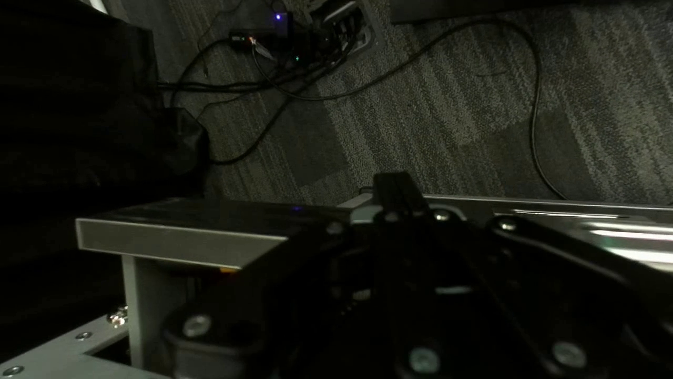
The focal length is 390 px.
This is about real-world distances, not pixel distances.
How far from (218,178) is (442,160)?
2.233 ft

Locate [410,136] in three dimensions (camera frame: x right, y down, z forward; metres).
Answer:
(0.181, -0.137, 0.964)

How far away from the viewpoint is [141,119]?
1100mm

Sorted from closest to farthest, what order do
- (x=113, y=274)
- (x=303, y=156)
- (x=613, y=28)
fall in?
(x=613, y=28) < (x=113, y=274) < (x=303, y=156)

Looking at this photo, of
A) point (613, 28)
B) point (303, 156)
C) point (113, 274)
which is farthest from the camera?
point (303, 156)

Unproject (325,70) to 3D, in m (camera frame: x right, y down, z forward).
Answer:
(-0.033, -0.321, 1.020)

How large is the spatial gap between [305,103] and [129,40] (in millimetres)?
600

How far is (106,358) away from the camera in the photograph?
0.776 feet

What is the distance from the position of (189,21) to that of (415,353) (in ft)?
4.245

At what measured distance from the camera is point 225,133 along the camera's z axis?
45.90 inches

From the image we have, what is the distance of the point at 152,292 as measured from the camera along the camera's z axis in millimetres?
244

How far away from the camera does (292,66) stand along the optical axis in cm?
104.0

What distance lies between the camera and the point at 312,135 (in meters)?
1.062

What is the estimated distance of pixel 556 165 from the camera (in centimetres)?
85.4

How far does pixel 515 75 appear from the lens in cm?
85.8

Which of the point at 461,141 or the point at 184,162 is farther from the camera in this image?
the point at 184,162

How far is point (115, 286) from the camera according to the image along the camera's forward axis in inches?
36.20

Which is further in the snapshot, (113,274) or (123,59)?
(123,59)

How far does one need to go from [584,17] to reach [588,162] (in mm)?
301

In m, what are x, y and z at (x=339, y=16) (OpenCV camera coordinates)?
(0.004, -0.449, 0.992)

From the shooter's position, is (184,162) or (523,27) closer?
(523,27)

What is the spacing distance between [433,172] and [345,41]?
0.403 metres
